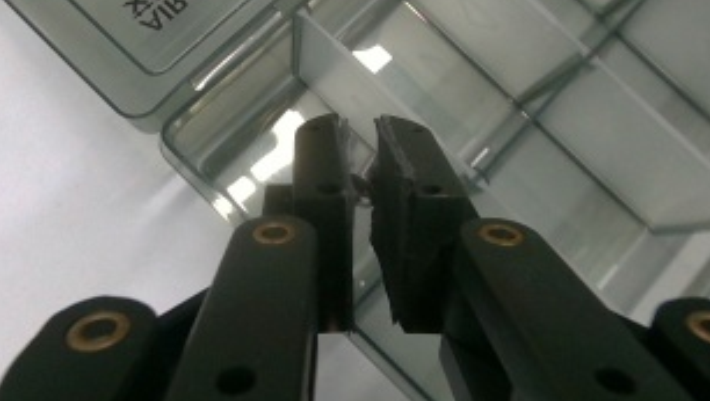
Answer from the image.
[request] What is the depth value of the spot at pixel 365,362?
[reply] Relative to the camera, the spot at pixel 365,362 sits at a depth of 15.9 centimeters.
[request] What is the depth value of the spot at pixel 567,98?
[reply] Relative to the camera, the spot at pixel 567,98 sits at a depth of 15.9 centimeters.
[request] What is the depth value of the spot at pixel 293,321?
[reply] Relative to the camera, the spot at pixel 293,321 sits at a depth of 6.3 centimeters.
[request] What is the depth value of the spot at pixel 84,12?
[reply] Relative to the camera, the spot at pixel 84,12 sits at a depth of 14.5 centimeters.
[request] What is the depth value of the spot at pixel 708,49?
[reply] Relative to the camera, the spot at pixel 708,49 sits at a depth of 17.1 centimeters.
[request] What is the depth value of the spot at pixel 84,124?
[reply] Relative to the camera, the spot at pixel 84,124 sits at a depth of 15.8 centimeters.
